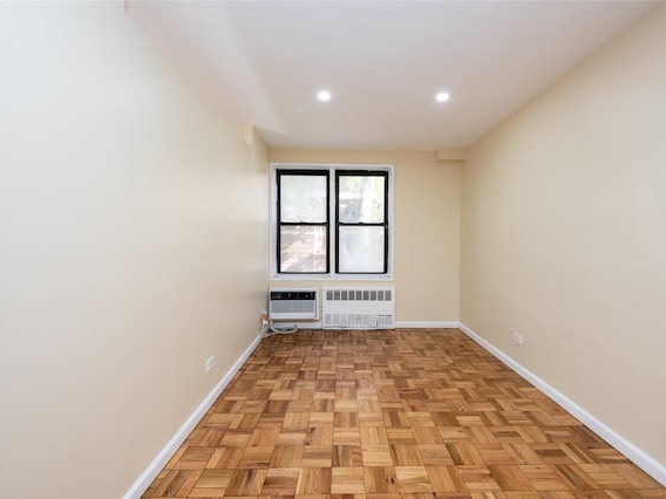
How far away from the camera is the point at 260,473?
1.76 m

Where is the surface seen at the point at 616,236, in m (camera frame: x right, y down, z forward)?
(1.68, -0.08, 1.85)

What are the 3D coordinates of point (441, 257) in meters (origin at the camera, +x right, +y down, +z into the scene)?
(1.51, 0.11, 4.44)

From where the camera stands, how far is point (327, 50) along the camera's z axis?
2047 millimetres

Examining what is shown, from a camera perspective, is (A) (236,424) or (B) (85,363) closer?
(B) (85,363)

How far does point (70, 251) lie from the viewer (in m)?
1.23

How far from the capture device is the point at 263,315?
4.11m

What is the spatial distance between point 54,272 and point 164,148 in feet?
3.07

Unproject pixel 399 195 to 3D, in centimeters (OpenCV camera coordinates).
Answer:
(92, -75, 442)

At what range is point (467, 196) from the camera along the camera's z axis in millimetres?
4189

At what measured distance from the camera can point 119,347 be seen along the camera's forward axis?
1493 millimetres

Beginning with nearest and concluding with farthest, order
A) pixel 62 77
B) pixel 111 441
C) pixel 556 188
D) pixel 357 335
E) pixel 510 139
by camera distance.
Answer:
pixel 62 77, pixel 111 441, pixel 556 188, pixel 510 139, pixel 357 335

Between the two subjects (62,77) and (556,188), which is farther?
(556,188)

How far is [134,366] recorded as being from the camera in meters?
1.61

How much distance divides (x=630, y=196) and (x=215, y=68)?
8.70 ft

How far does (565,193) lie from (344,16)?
1.92m

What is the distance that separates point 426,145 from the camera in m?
4.12

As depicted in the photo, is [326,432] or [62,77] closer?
[62,77]

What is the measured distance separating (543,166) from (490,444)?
2098 millimetres

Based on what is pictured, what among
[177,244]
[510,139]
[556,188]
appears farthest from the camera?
[510,139]

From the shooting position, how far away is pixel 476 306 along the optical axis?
3.88 meters

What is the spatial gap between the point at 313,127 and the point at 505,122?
1.95 metres

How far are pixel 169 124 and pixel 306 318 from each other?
2.95 meters
